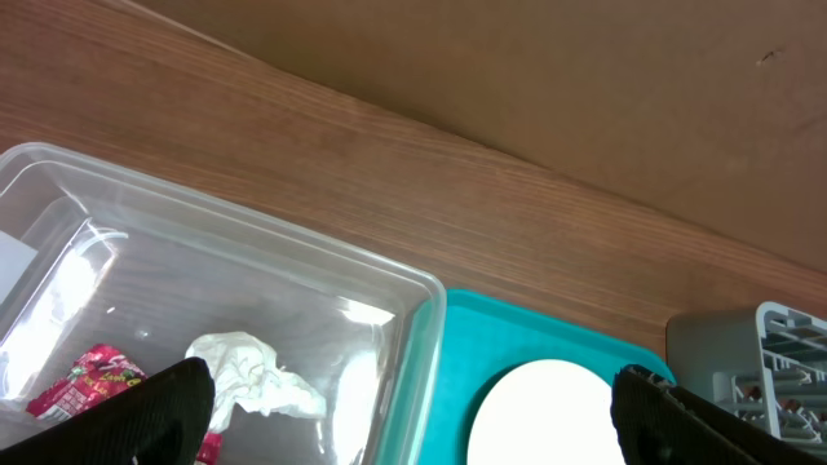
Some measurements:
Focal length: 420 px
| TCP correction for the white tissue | 11.2 centimeters left and 17.5 centimeters down |
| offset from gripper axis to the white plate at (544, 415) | 12.8 centimeters right and 27.0 centimeters down |
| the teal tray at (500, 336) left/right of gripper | right |
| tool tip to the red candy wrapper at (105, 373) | 31.5 centimeters |
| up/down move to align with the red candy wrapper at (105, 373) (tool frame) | 15.4 centimeters down |
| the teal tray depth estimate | 43.1 centimeters |
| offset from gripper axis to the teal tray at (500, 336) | 8.8 centimeters right and 21.2 centimeters down |
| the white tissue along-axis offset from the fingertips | 16.3 centimeters |
